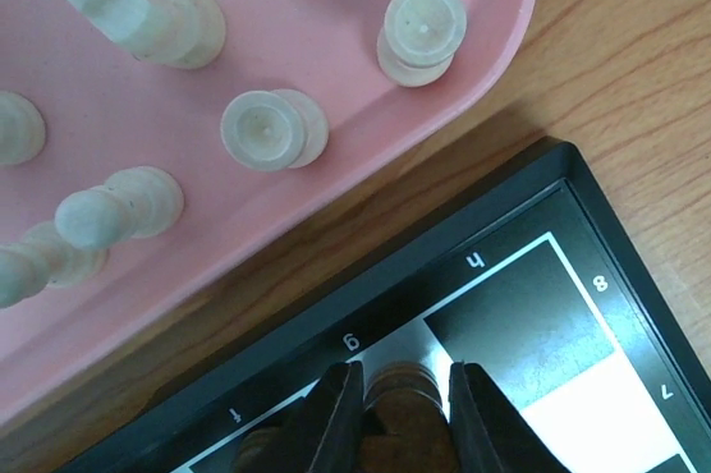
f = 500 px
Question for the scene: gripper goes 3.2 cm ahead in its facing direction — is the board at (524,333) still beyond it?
nope

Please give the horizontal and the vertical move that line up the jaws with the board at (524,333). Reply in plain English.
Aligning the claw with the board at (524,333) in the gripper's own frame takes 2.6 cm to the right and 0.2 cm up.

